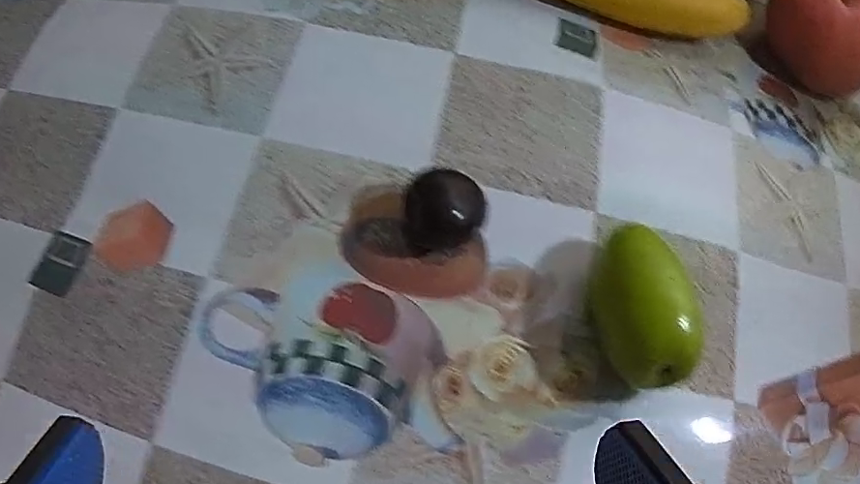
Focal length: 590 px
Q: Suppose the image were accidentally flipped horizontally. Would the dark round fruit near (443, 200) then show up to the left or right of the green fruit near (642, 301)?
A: right
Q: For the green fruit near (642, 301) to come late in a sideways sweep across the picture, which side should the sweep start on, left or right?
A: left
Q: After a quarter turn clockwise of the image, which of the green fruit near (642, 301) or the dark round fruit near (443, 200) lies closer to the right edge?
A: the dark round fruit
